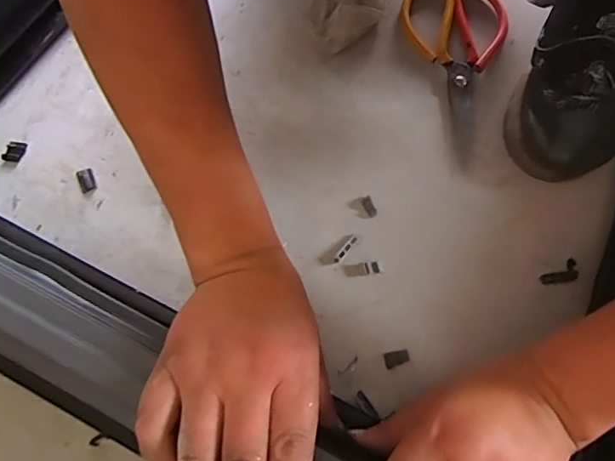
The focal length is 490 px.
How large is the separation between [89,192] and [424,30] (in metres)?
0.326

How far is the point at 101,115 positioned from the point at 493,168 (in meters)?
0.335

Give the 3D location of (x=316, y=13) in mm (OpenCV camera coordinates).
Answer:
(8, -204, 438)

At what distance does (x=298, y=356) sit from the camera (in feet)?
0.862

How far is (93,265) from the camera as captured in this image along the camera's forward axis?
14.94 inches

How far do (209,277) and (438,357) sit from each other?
170mm

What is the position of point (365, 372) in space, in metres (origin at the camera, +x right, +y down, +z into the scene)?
(0.042, 0.098, 0.350)

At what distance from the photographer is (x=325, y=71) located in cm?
42.8

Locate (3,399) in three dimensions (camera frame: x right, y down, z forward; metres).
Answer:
(-0.199, 0.109, 0.354)

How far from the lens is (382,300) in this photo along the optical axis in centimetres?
36.5

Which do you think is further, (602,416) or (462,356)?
(462,356)

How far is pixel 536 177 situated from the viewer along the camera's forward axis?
1.260 feet

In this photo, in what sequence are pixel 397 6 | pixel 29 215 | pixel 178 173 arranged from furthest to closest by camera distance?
1. pixel 397 6
2. pixel 29 215
3. pixel 178 173

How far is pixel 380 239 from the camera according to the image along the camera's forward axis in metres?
0.376

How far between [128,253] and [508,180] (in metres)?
0.307

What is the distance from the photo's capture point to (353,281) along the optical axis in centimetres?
37.0

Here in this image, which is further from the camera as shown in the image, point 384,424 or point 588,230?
point 588,230

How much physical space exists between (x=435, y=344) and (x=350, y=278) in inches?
3.03

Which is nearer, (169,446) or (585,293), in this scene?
(169,446)

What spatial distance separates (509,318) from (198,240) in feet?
0.756

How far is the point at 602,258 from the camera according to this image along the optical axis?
1.186ft

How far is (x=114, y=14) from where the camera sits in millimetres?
249

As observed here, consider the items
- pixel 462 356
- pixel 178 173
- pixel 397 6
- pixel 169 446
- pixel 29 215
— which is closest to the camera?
pixel 169 446
